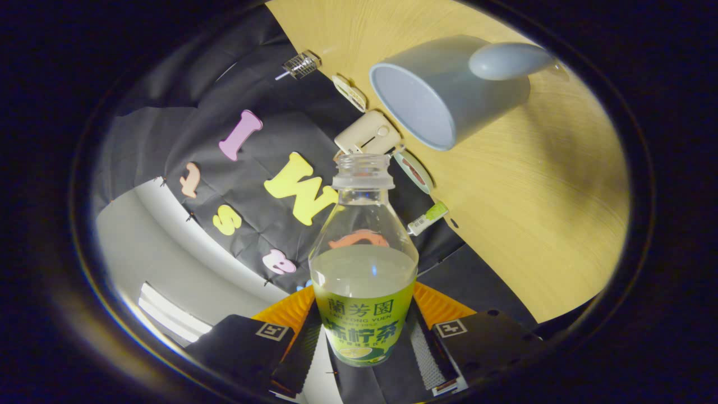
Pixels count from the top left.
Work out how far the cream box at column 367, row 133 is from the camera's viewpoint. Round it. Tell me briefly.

Estimated at 0.42 meters.

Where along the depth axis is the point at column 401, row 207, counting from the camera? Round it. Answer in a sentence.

The point at column 401, row 207 sits about 0.87 meters away.

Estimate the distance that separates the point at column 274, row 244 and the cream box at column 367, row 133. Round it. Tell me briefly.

~0.95 meters

